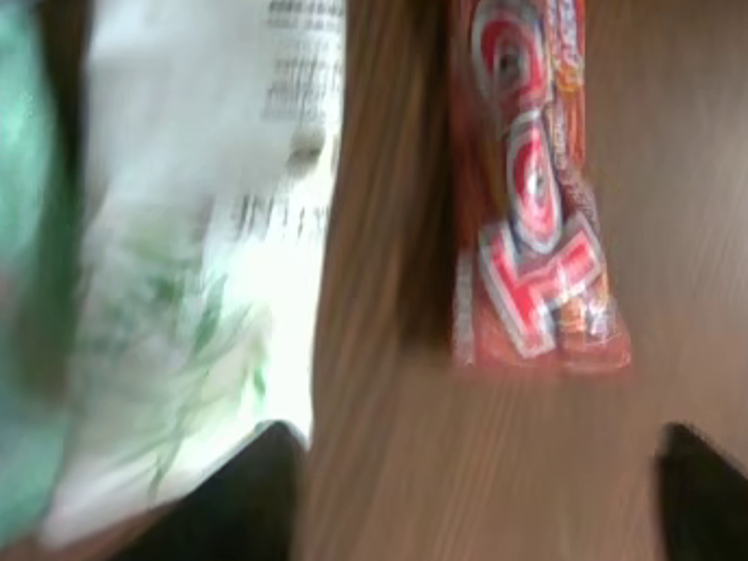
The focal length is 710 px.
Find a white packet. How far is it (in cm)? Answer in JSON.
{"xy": [216, 42], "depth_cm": 16.2}
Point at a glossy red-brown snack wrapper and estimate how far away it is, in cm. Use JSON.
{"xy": [535, 322], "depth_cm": 18.0}
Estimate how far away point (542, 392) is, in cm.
21.0
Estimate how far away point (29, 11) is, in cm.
18.3
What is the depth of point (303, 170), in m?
0.162
